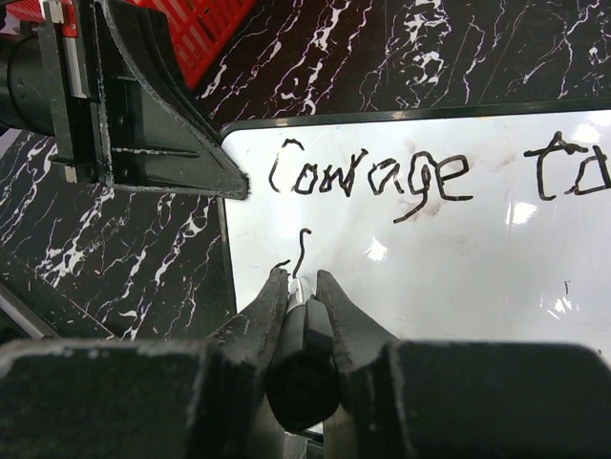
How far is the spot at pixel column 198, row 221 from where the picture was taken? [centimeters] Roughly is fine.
38 cm
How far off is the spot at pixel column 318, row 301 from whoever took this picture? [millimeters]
124 mm
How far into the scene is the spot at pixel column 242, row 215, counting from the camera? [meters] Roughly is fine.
0.23 m
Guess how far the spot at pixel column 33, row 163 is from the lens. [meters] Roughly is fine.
0.51 m
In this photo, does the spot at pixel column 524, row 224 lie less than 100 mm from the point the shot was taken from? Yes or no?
No
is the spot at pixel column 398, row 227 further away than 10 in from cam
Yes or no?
No
